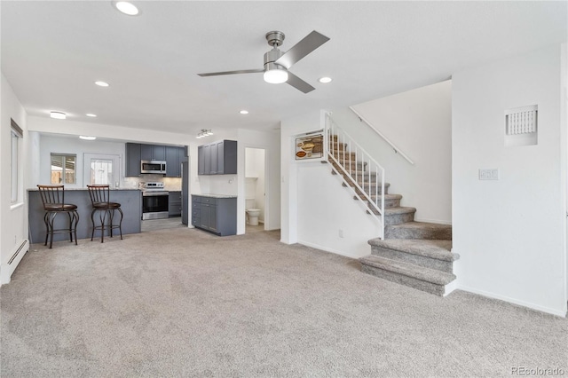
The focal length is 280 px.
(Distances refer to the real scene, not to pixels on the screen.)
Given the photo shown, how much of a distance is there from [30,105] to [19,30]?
9.41 ft

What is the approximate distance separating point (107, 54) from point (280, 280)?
9.49 feet

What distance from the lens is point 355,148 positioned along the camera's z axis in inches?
213

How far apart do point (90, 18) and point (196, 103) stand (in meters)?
2.20

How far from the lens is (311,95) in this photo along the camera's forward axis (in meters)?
3.87

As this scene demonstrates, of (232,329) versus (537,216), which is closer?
(232,329)

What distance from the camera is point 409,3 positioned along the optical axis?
1.86 meters

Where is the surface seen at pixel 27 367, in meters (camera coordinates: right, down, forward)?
(-1.55, 1.08, 1.69)

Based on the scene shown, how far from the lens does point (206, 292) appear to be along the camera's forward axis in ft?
9.39

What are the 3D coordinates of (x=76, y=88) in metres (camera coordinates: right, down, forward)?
(-2.67, -1.30, 3.60)

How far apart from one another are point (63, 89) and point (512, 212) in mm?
5374

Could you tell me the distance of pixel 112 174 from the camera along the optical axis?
27.3ft

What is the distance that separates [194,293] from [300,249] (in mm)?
2249

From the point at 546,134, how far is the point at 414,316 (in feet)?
6.54

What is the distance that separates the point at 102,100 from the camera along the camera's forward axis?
13.5ft

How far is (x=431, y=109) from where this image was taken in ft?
13.9

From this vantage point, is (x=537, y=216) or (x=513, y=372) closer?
(x=513, y=372)

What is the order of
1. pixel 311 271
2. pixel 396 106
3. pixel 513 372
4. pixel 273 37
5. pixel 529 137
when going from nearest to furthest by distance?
pixel 513 372 → pixel 273 37 → pixel 529 137 → pixel 311 271 → pixel 396 106

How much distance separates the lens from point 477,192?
2896mm

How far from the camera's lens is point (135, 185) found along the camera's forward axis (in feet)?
28.7

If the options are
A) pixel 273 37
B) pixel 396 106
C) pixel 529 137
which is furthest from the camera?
pixel 396 106

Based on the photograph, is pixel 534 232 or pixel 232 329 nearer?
pixel 232 329

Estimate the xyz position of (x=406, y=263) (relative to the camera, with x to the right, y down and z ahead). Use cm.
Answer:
(142, 87, 325)
